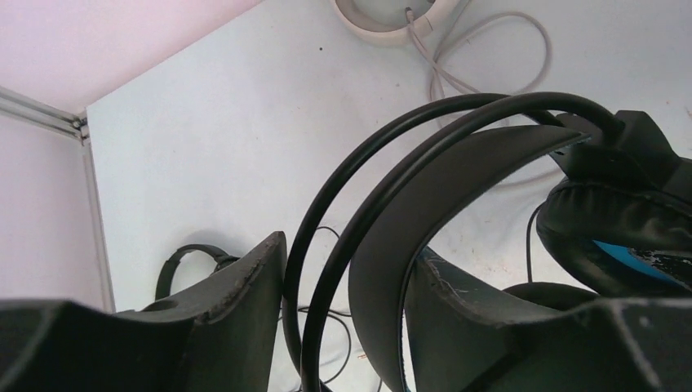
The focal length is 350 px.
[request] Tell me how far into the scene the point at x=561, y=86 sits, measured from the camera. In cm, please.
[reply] approx. 41.1 cm
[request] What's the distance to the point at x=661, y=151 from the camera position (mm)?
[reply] approx. 141 mm
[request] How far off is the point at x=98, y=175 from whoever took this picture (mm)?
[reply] approx. 599 mm
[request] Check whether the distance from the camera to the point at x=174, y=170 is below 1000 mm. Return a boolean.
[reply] true
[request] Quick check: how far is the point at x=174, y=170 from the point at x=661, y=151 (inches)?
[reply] approx. 22.7 in
